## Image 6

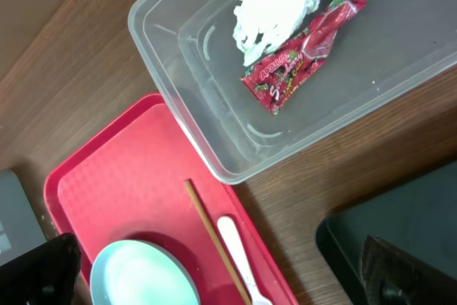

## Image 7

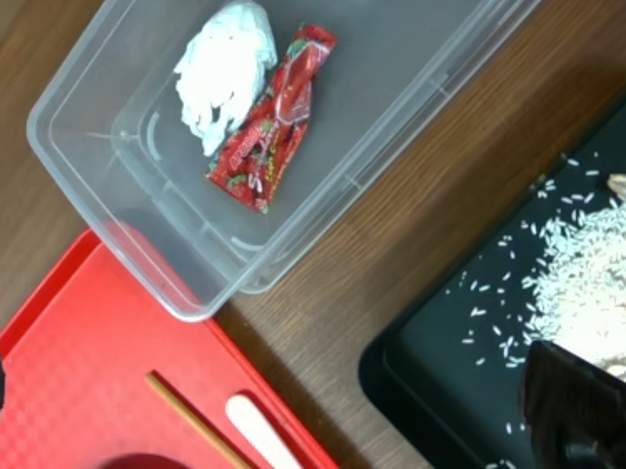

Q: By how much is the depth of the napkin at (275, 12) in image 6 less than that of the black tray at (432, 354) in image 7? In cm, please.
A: 7.3 cm
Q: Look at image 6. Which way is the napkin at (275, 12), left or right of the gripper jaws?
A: Right
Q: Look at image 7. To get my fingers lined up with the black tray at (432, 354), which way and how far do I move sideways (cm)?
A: Right: 11.3 cm
